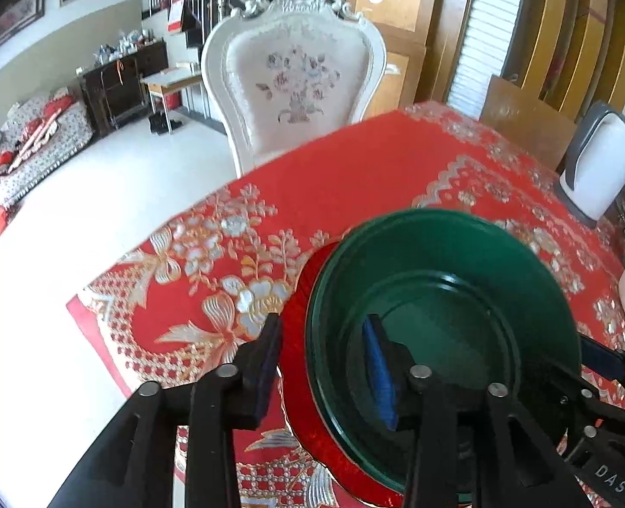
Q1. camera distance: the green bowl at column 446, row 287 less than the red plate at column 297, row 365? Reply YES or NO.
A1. NO

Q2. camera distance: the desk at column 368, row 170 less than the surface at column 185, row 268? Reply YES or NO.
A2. NO

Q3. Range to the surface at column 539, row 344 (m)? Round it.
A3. 0.12 meters

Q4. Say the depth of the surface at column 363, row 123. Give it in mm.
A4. 405 millimeters

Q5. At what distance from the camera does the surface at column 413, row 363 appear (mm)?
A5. 82 millimeters

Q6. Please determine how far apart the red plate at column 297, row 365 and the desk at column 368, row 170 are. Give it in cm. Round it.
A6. 25 centimeters

